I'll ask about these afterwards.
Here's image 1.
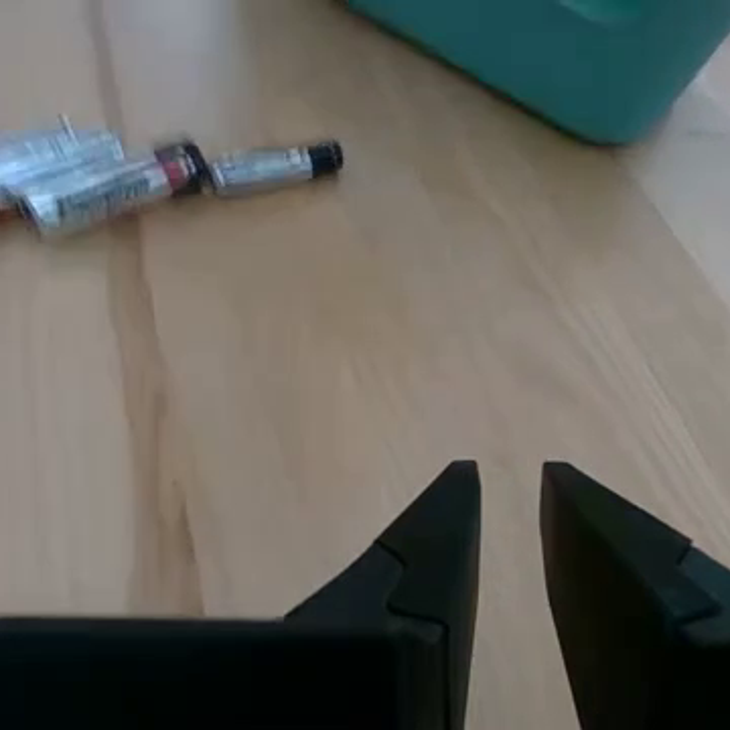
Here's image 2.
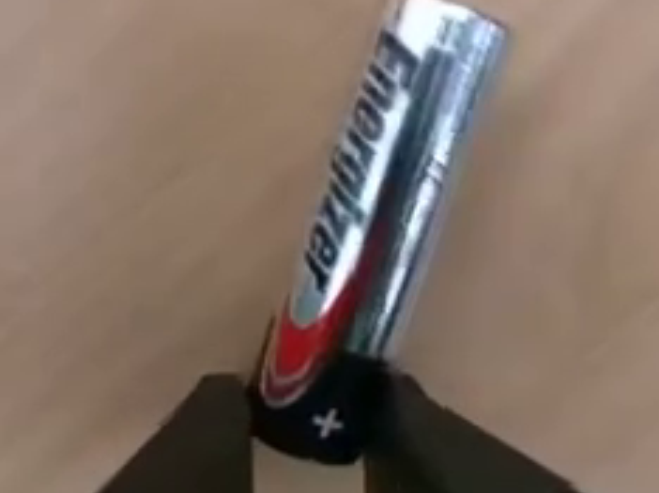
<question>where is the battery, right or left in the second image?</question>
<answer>right</answer>
